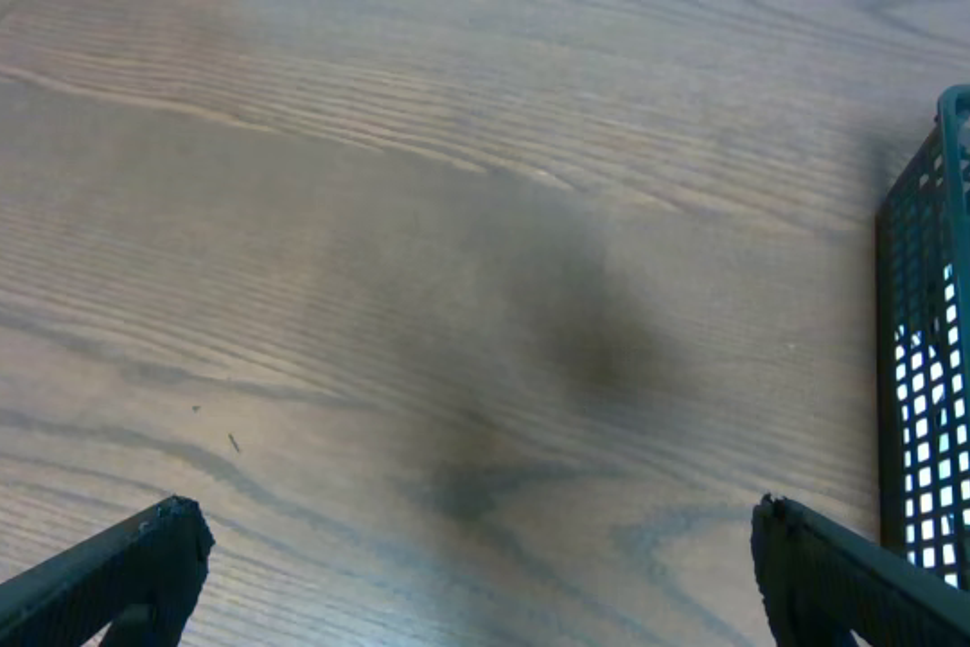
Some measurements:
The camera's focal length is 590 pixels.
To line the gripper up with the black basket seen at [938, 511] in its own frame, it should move 20.7 centimetres to the right and 11.5 centimetres down.
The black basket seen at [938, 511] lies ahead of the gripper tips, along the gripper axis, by 12.4 centimetres.
